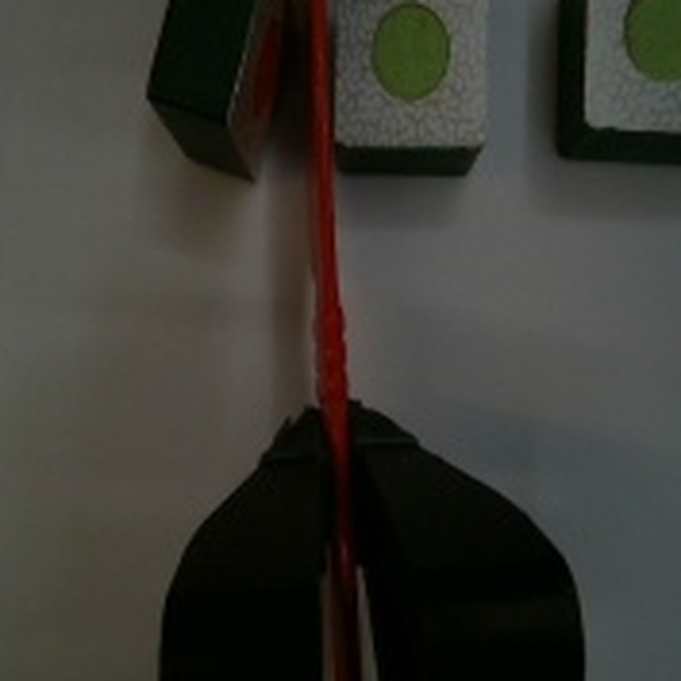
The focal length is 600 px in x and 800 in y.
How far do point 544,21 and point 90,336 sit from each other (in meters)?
0.14

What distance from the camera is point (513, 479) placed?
6.35 inches

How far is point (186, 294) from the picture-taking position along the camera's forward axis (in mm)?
168

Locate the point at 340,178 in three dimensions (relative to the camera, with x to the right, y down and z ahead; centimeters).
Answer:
(0.0, -3.4, 16.8)

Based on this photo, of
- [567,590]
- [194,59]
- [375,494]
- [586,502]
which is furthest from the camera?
[586,502]

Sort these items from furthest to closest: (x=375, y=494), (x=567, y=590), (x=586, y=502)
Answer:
1. (x=586, y=502)
2. (x=375, y=494)
3. (x=567, y=590)

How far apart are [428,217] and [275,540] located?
0.10m

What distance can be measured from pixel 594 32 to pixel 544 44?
0.90 inches

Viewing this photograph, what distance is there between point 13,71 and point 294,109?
85mm

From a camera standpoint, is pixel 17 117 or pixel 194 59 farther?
pixel 17 117

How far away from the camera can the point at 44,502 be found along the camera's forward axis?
166mm

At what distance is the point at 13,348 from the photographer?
169 millimetres

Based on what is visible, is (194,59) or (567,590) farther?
(194,59)

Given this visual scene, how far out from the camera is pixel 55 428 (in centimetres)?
16.7

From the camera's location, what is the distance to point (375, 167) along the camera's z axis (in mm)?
160

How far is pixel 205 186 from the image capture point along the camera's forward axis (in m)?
0.17

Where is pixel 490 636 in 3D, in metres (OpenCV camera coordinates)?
(0.018, 0.026, 0.072)

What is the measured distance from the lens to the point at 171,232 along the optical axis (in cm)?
16.9

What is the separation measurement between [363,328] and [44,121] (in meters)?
0.10

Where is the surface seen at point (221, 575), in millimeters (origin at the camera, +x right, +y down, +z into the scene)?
(-15, 23, 76)

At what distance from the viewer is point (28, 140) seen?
0.17m

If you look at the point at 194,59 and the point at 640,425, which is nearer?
the point at 194,59

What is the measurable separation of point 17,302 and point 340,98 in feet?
0.34
